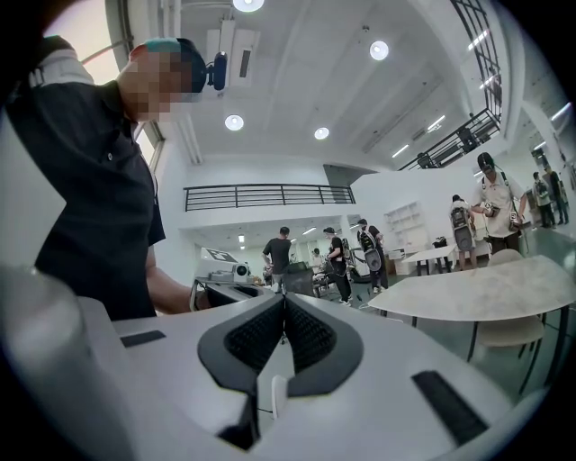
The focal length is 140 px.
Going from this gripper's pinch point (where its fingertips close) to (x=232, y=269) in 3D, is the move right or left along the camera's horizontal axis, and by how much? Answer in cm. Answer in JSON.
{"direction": "left", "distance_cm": 8.8}

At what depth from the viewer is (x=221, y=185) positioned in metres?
4.018

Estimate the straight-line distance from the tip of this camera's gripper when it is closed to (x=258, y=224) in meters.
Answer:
4.365

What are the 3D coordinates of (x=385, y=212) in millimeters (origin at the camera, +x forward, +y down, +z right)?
(3827, -483, 3196)

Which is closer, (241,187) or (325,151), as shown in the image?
(241,187)

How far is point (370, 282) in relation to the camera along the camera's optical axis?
3478mm

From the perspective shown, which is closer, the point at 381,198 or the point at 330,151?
the point at 381,198

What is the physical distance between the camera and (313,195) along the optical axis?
5010mm

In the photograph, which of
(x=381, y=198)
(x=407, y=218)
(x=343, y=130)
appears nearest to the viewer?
(x=407, y=218)

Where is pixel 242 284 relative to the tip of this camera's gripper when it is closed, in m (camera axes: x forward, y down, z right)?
(0.098, 0.038, -0.065)

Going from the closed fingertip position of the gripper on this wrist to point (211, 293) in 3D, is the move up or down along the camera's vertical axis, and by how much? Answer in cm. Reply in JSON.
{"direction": "down", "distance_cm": 3.1}

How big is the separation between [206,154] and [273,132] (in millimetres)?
2474

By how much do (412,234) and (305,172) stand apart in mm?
4314

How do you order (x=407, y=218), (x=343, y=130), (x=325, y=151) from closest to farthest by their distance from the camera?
(x=407, y=218), (x=343, y=130), (x=325, y=151)

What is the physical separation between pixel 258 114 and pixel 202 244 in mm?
5154

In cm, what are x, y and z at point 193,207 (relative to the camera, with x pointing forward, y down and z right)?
(366.4, -62.2, -287.4)

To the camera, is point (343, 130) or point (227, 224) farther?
point (343, 130)

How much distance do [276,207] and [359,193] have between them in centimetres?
318.7

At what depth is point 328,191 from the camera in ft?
17.226

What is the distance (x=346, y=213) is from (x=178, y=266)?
18.970ft

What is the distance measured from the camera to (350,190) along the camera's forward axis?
532.8 centimetres

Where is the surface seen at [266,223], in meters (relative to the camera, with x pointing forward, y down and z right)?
(4.406, -0.134, -0.656)

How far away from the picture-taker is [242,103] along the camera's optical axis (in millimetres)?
2972

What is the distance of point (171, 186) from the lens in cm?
279.1

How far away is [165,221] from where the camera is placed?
2.517 meters

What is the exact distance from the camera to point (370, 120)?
4.290 metres

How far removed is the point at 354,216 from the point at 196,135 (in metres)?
6.418
